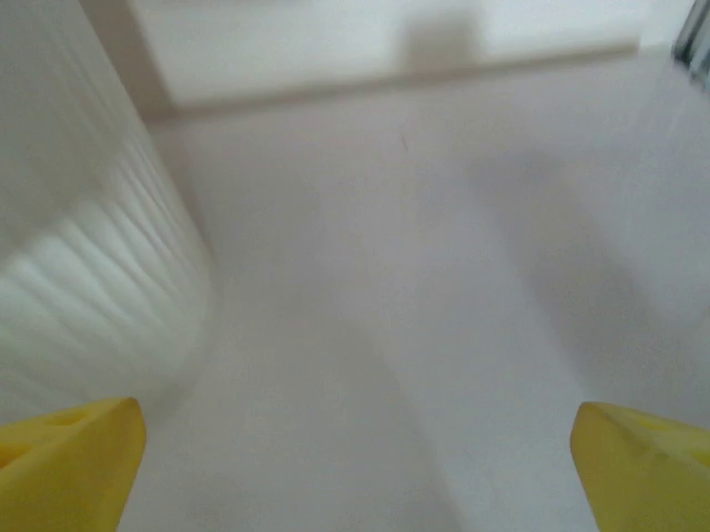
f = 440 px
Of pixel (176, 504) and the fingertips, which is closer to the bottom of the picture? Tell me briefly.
Pixel (176, 504) is closer to the bottom edge than the fingertips.
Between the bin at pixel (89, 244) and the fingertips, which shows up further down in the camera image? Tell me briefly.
In the camera image, the fingertips appear further down.
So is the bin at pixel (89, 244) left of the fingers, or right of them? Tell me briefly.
Relative to my fingers, the bin at pixel (89, 244) is on my left.
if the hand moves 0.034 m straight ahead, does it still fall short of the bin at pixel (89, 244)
Yes
